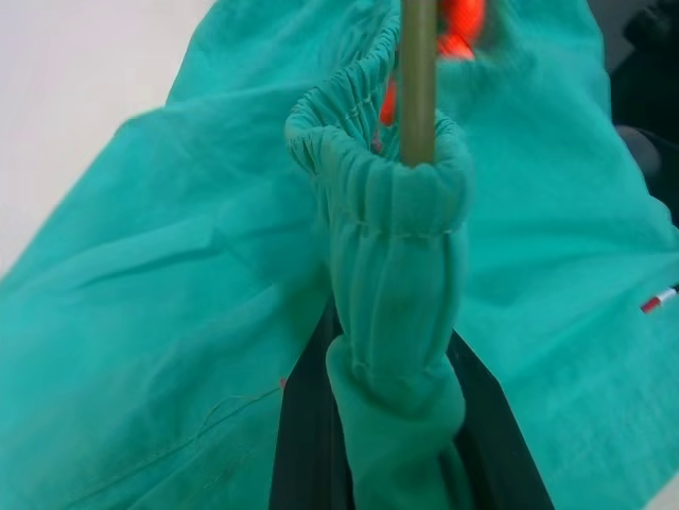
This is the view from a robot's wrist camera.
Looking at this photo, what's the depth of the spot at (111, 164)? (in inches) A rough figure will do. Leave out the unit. 6
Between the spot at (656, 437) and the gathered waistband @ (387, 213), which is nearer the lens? gathered waistband @ (387, 213)
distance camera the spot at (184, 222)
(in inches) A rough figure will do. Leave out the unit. 5
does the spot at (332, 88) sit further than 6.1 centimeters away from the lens Yes
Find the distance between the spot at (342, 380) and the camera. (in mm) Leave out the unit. 61
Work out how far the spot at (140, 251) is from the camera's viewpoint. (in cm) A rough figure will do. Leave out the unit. 13
